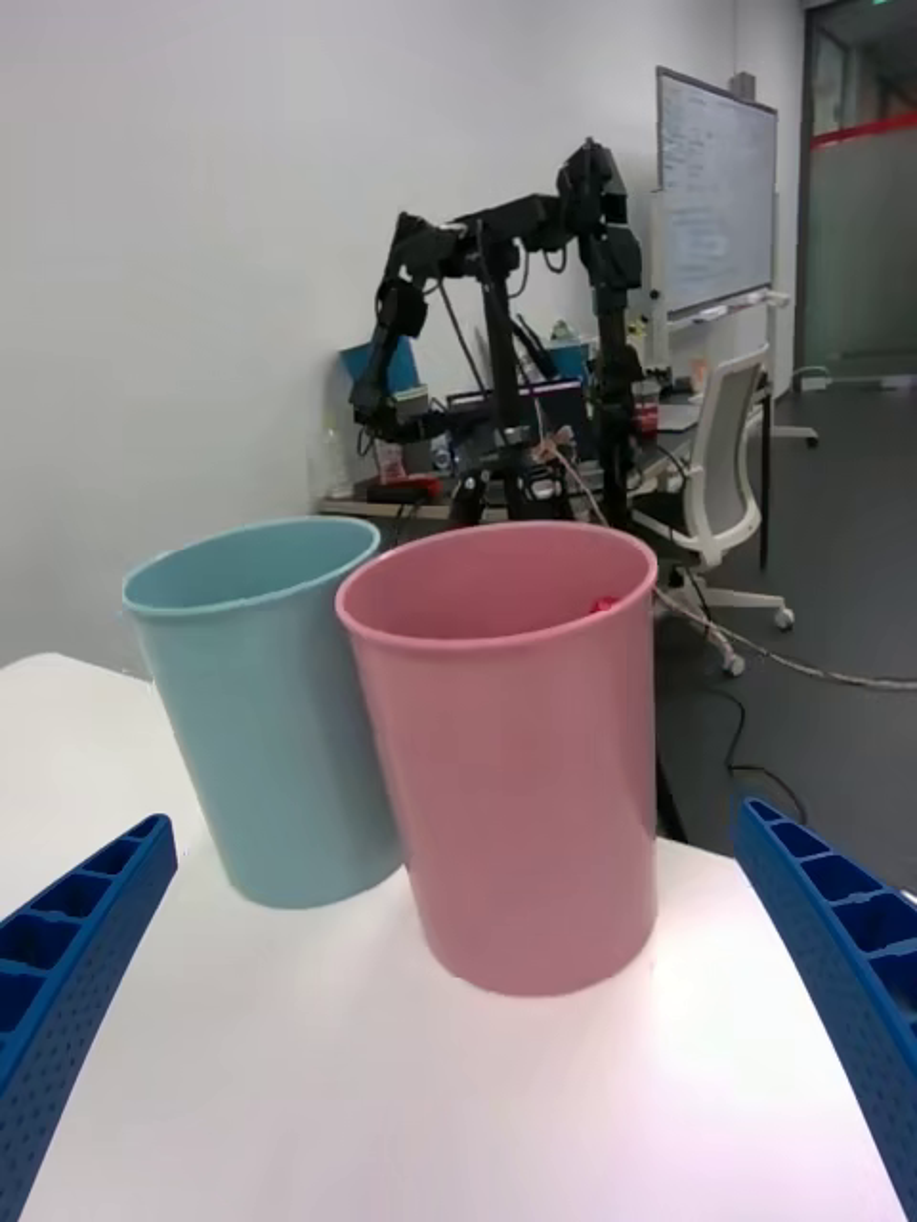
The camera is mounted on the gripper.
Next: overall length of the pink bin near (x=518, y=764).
about 10.6 in
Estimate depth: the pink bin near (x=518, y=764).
about 13.3 in
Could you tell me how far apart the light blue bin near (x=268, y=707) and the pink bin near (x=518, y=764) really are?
about 6.4 in
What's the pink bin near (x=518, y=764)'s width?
about 5.5 in
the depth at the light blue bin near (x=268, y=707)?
about 16.8 in
